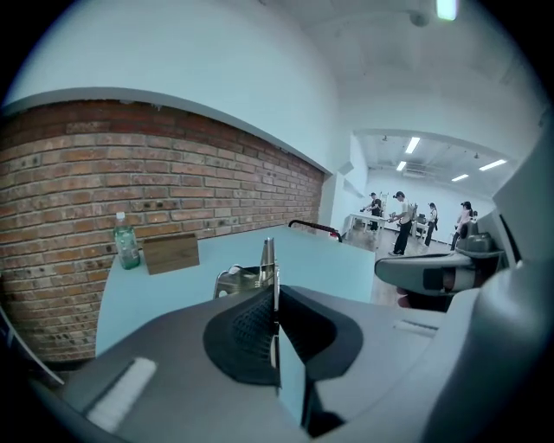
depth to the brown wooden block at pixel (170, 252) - 36.4 cm
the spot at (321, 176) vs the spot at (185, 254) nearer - The spot at (185, 254)
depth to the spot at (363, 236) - 377.3 cm
